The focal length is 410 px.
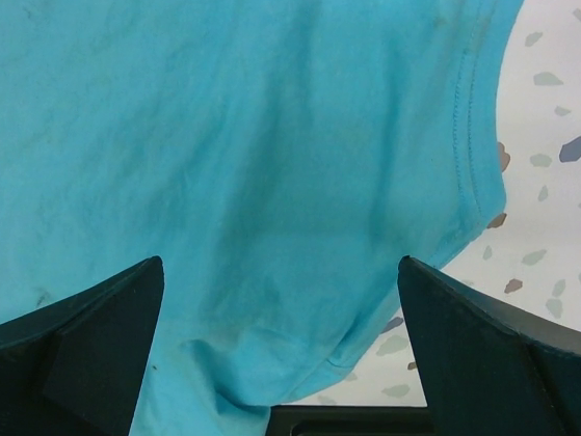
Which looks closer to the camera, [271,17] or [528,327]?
[528,327]

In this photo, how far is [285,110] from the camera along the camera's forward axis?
0.665 ft

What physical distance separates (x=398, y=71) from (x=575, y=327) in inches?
7.54

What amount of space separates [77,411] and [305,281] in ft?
0.511

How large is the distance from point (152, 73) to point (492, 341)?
18.3 cm

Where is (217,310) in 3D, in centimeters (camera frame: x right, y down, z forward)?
(-4.2, 5.4, 23.5)

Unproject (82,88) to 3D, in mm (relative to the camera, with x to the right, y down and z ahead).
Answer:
(-102, -63, 197)

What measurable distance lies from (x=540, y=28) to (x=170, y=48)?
0.177 m

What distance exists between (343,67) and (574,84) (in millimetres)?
117

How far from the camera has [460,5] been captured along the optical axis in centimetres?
18.8

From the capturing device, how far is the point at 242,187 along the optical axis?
21.3 cm

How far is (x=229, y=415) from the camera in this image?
239 mm

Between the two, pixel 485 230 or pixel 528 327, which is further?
pixel 485 230

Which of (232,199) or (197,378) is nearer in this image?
(232,199)

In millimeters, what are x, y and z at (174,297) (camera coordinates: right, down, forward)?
(-67, 46, 233)

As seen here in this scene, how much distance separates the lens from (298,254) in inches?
8.94

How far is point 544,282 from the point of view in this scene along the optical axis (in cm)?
23.9

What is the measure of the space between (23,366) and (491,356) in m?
0.089

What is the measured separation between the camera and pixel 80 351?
0.088 metres

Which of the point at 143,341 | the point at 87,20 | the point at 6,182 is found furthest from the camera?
the point at 6,182

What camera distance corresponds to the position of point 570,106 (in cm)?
20.8

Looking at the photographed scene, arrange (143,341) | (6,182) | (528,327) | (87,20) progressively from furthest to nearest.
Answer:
(6,182) > (87,20) > (143,341) > (528,327)

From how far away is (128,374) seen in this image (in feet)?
0.375
